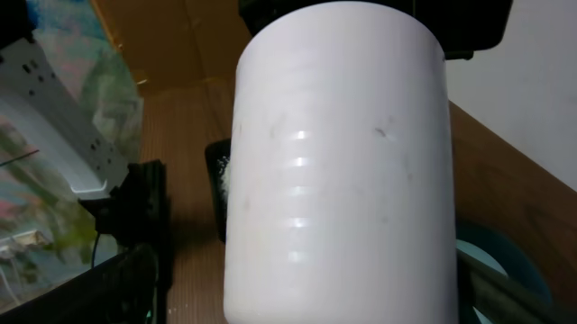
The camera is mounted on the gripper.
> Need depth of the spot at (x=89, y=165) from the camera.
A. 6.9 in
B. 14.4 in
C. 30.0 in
B
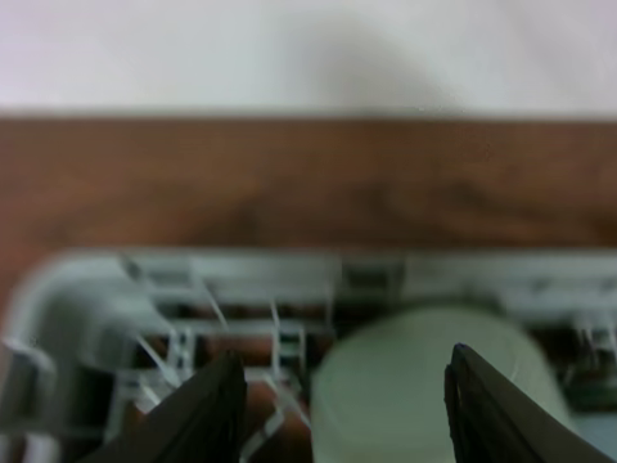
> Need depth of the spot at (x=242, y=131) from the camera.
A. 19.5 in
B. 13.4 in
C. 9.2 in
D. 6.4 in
B
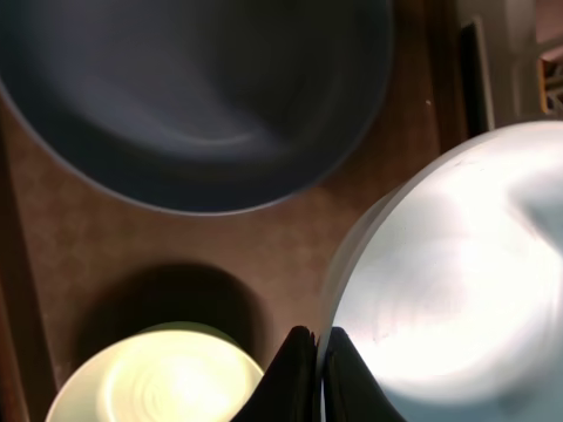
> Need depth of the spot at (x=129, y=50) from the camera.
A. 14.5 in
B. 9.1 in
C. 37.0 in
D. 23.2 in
B
